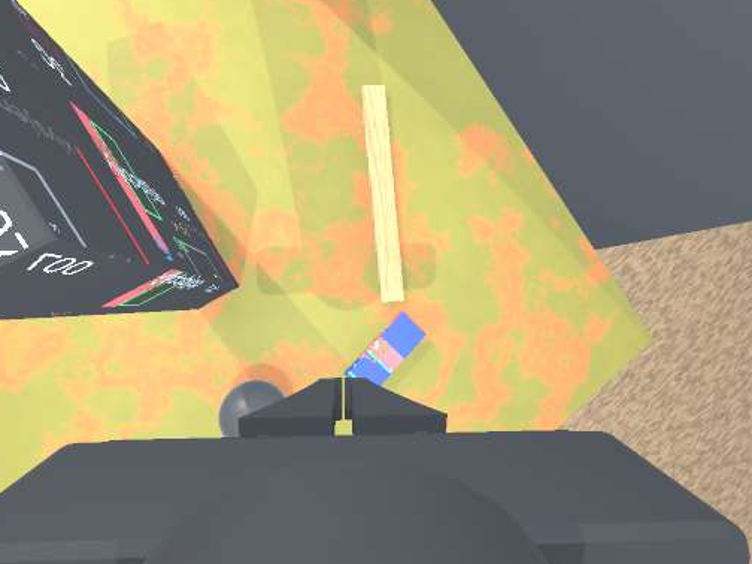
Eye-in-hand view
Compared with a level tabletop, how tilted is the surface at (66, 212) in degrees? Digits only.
90
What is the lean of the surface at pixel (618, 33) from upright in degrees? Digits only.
0
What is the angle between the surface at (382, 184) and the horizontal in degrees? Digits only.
0
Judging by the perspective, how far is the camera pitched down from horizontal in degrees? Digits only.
77
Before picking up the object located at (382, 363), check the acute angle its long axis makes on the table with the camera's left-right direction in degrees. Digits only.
47
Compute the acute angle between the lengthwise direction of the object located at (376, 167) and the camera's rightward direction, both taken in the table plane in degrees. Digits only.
84
